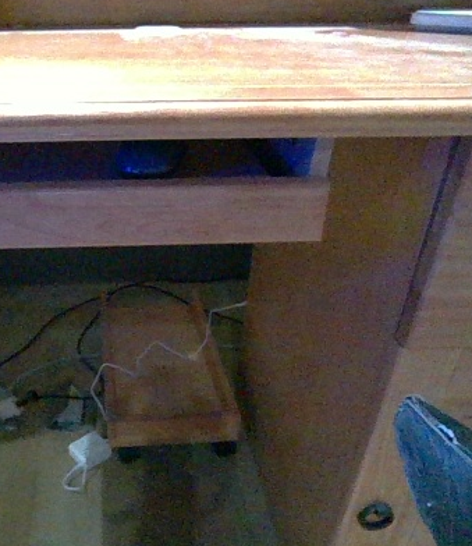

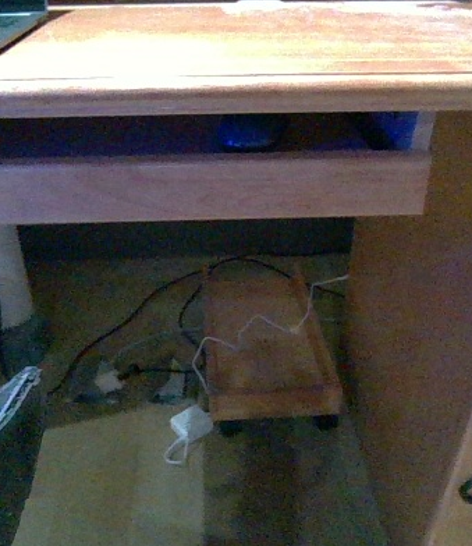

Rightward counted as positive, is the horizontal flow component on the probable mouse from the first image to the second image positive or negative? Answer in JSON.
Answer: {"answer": "positive"}
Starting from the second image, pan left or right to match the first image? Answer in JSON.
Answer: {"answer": "right"}
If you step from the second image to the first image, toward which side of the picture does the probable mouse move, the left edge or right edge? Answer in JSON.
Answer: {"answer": "left edge"}
